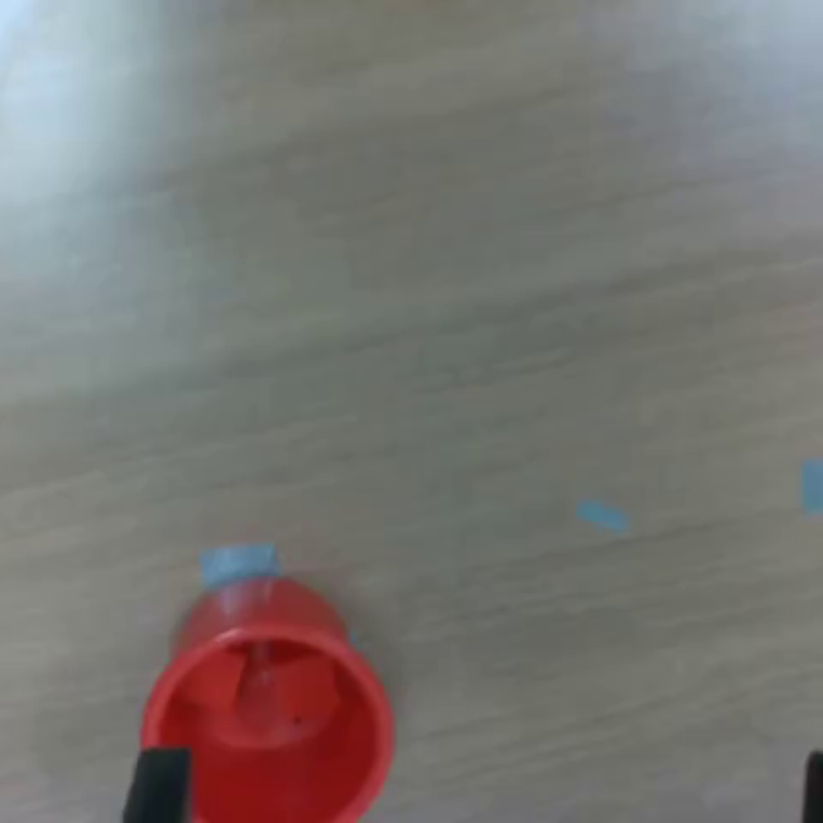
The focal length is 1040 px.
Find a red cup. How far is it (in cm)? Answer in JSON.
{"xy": [268, 693], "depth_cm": 46.5}
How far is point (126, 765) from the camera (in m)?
0.476
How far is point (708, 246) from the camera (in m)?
0.438
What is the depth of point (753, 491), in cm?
46.2
